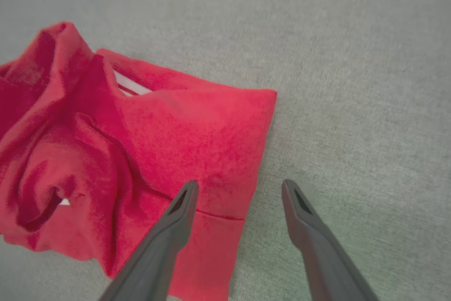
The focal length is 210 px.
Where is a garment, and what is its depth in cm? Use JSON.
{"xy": [87, 153], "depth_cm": 14.5}
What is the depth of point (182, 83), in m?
0.181
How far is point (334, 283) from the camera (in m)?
0.060
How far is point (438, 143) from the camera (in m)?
0.148
